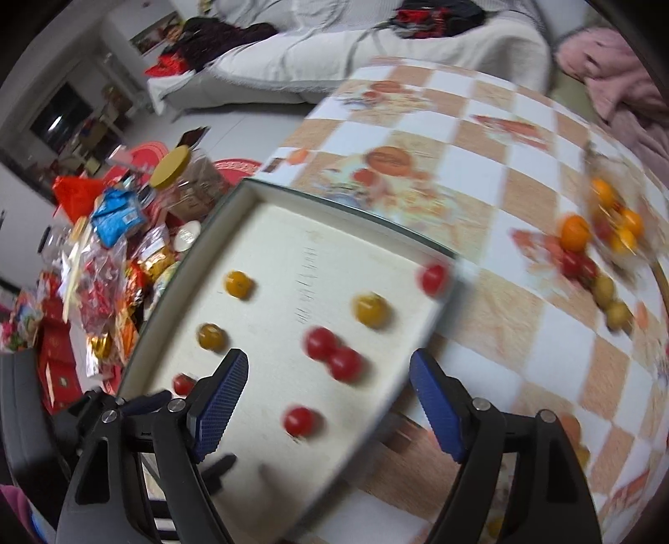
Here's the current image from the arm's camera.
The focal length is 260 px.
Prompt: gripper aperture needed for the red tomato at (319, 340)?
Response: ~0.8 in

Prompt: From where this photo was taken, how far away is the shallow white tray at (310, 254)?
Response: ~8.4 in

